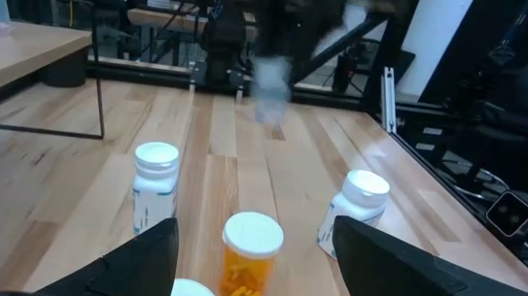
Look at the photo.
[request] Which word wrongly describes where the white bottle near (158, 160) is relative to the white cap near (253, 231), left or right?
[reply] right
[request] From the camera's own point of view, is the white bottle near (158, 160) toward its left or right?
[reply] left
